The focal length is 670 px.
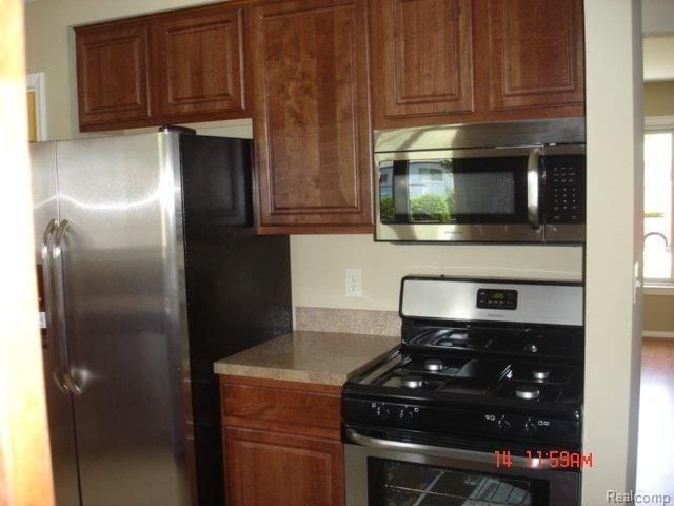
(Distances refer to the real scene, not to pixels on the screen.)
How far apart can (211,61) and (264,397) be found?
1.29 m

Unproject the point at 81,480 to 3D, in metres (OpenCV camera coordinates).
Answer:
(-0.94, 0.84, 2.46)

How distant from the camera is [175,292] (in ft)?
7.34

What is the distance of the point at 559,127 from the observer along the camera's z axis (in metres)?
2.09

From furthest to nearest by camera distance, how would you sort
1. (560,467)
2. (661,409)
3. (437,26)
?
(661,409)
(437,26)
(560,467)

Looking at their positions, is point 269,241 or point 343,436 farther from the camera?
point 269,241

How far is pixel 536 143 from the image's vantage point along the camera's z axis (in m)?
2.12

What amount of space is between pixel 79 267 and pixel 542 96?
1679 millimetres

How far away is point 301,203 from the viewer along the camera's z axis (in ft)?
8.18

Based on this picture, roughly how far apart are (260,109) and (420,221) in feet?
2.46

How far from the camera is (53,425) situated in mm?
2490

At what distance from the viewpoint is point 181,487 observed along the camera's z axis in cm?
229

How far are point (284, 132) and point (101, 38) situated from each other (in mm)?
929

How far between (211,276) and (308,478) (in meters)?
0.77

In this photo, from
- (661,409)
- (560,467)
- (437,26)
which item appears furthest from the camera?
(661,409)

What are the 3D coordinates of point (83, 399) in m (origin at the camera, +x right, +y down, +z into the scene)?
(-0.92, 0.53, 2.43)

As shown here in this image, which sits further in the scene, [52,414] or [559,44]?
[52,414]

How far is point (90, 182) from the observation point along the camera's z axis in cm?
235

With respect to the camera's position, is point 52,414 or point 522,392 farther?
point 52,414

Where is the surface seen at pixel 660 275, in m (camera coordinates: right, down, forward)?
(3.38, 0.24, 6.96)

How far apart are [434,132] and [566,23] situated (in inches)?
20.5

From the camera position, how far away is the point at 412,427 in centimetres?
205

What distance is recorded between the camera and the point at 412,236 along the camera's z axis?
2.34 metres
